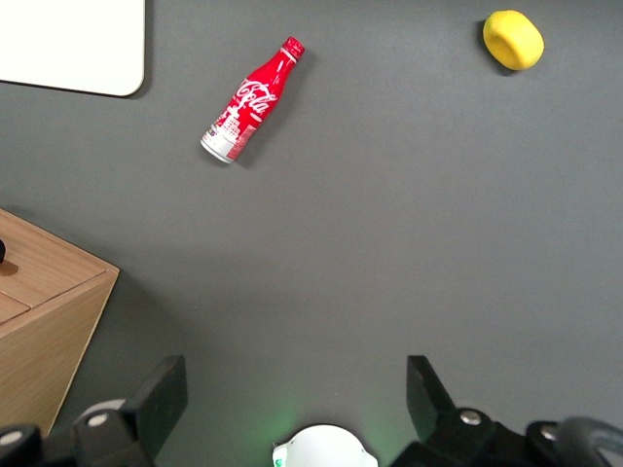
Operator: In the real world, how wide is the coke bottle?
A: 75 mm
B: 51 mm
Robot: B
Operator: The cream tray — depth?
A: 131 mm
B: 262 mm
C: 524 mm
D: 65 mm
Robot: C
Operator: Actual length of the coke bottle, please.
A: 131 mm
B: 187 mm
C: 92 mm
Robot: B
